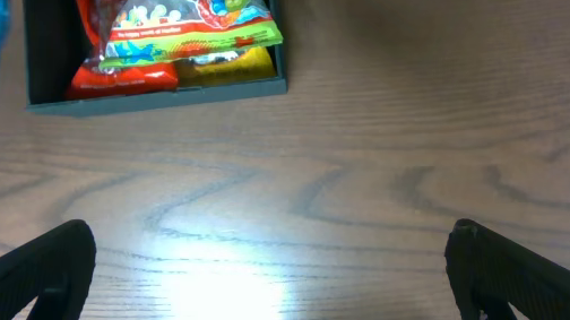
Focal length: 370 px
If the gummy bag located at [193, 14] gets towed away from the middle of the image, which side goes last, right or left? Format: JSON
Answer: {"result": "right"}
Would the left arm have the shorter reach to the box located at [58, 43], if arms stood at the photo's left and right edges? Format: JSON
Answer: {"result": "yes"}
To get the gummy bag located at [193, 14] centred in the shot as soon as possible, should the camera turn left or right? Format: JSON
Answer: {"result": "left"}
